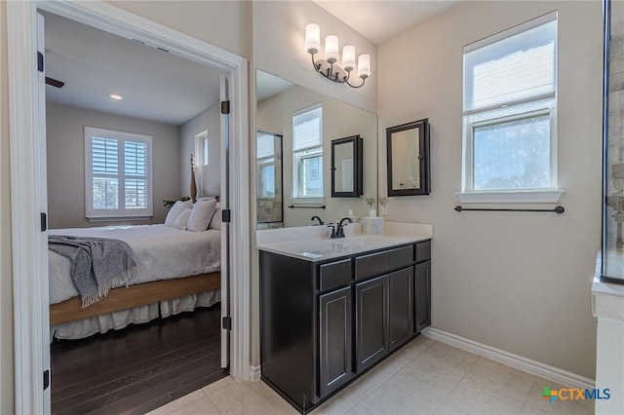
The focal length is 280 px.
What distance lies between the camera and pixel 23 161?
1254 mm

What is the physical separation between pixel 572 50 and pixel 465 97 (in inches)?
26.4

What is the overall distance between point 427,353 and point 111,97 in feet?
17.6

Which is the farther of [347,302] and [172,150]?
[172,150]

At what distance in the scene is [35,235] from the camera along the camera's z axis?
50.4 inches

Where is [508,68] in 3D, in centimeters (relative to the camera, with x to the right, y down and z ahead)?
(151, -107, 215)

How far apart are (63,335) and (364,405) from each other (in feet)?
8.27

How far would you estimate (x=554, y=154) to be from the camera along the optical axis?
6.39 feet

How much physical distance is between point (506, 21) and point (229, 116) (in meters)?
2.20

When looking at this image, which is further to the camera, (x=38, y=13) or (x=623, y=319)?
(x=38, y=13)

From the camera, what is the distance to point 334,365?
1.69 metres

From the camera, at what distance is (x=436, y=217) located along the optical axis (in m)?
2.54

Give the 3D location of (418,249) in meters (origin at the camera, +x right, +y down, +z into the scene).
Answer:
(0.92, 0.37, 2.41)

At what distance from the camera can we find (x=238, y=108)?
1917mm

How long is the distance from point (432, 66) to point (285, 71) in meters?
1.37

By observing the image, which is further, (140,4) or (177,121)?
(177,121)

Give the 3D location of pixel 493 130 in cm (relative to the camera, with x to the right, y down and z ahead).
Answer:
(145, -62, 223)

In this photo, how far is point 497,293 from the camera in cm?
220

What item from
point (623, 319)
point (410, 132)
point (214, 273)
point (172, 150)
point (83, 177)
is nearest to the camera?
point (623, 319)

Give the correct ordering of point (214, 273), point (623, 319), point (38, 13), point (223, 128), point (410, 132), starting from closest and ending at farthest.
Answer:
1. point (623, 319)
2. point (38, 13)
3. point (223, 128)
4. point (410, 132)
5. point (214, 273)

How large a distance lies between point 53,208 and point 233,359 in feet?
15.2

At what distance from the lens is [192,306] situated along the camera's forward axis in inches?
123

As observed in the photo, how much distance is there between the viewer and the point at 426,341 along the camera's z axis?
2.49m
